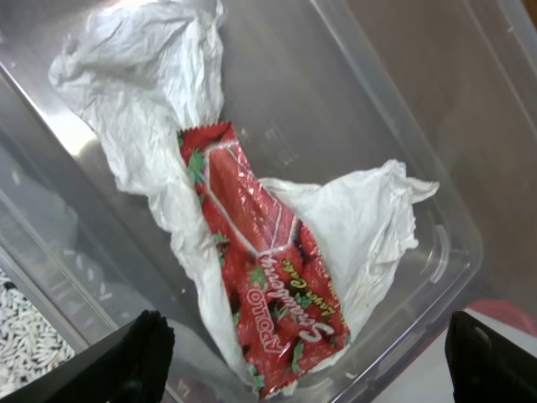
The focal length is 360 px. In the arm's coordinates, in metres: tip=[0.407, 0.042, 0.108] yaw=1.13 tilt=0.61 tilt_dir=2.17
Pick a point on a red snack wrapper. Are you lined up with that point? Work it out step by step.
Red snack wrapper: at (292, 329)
Spot straight below the gripper: (247, 282)
Gap right in the picture ≈ 0.022 m
Gap up in the picture ≈ -0.024 m
Picture right, in the arm's axes = (cos(yaw), sin(yaw)) = (cos(1.13), sin(1.13)) = (0.427, 0.904)
Picture up, in the arm's axes = (-sin(yaw), cos(yaw)) = (-0.904, 0.427)
Move = gap right · picture right + gap up · picture up = 0.022 · (0.427, 0.904) + (-0.024) · (-0.904, 0.427) = (0.031, 0.010) m
Goal = tip + move = (0.407, 0.042) + (0.031, 0.010) = (0.438, 0.052) m
Length of the move = √(0.031² + 0.010²) = 0.033 m
Lined up (within 0.02 m)? 0.033 ≥ 0.02, so no
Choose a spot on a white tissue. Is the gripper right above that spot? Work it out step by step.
White tissue: at (135, 72)
Spot straight below the gripper: (247, 282)
Gap right in the picture ≈ -0.053 m
Gap up in the picture ≈ 0.096 m
Picture right, in the arm's axes = (cos(yaw), sin(yaw)) = (cos(1.13), sin(1.13)) = (0.427, 0.904)
Picture up, in the arm's axes = (-sin(yaw), cos(yaw)) = (-0.904, 0.427)
Move = gap right · picture right + gap up · picture up = -0.053 · (0.427, 0.904) + 0.096 · (-0.904, 0.427) = (-0.109, -0.007) m
Goal = tip + move = (0.407, 0.042) + (-0.109, -0.007) = (0.298, 0.035) m
Length of the move = √((-0.109)² + (-0.007)²) = 0.109 m
Lined up (within 0.02 m)? 0.109 ≥ 0.02, so no
